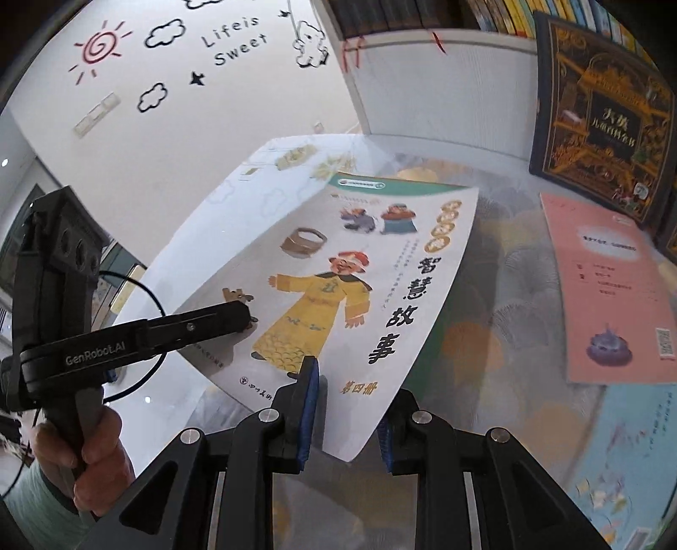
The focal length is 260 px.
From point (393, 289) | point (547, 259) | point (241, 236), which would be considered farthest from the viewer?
point (241, 236)

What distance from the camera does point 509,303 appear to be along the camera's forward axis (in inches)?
7.13

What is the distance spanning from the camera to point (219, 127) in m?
1.071

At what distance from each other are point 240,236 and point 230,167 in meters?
1.213

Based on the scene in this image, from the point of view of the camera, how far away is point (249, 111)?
1.146 m

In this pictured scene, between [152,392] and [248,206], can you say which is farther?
[248,206]

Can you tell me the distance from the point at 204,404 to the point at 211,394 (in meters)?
0.014

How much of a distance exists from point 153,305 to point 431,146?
0.505m

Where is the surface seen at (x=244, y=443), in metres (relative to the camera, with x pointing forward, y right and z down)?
(0.063, -0.028, 0.041)

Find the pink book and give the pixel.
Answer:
(613,288)

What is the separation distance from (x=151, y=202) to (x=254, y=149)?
675 mm

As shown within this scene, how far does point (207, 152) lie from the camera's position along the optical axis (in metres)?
1.091

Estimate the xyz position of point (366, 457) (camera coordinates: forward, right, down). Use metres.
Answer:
(0.158, 0.017, 0.110)

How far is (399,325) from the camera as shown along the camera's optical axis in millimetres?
127

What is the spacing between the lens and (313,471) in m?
0.162

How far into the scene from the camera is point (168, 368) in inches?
10.26

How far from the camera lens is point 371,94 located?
32.2cm

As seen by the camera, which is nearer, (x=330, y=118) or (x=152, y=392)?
(x=152, y=392)
